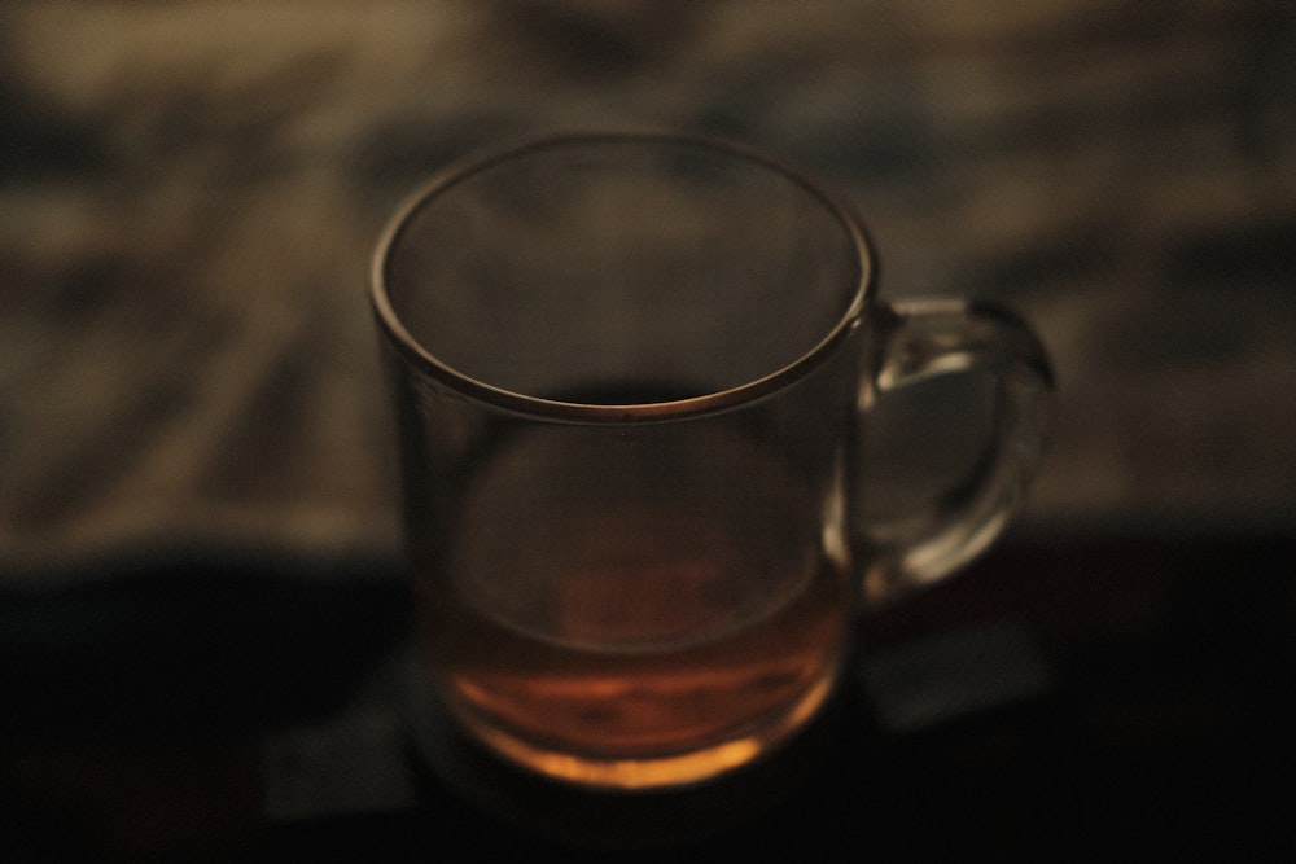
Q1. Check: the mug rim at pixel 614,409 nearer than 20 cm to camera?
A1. no

